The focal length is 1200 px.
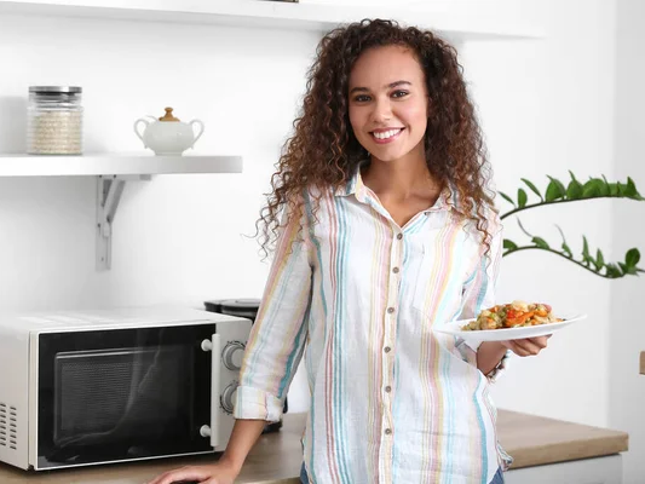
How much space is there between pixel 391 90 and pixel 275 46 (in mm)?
771

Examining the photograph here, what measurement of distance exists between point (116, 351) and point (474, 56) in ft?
4.13

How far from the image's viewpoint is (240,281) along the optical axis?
2.65 metres

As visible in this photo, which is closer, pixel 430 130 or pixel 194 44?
pixel 430 130

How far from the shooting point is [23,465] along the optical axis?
2.07m

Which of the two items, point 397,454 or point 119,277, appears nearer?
point 397,454

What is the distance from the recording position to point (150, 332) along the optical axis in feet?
7.09

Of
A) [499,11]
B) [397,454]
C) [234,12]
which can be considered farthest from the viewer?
[499,11]

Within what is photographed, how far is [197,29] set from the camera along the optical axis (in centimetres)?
254

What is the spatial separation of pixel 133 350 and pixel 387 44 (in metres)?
0.71

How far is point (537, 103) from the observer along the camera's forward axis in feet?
9.95

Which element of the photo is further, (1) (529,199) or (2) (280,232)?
(1) (529,199)

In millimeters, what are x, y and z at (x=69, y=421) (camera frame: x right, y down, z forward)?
(-443, 315, 2096)

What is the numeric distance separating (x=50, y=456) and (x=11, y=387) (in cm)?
14

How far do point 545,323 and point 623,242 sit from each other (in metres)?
1.46

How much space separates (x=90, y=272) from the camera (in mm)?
2459

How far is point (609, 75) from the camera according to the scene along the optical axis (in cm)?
315

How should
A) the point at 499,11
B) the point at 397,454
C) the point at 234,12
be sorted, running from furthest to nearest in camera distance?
1. the point at 499,11
2. the point at 234,12
3. the point at 397,454

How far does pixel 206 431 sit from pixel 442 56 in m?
0.81

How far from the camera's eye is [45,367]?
206 cm

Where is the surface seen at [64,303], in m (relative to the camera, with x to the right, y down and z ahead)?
(-0.53, 0.12, 2.44)

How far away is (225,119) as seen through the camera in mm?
2587

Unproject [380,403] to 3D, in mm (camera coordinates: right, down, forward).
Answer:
(92, 257, 1905)
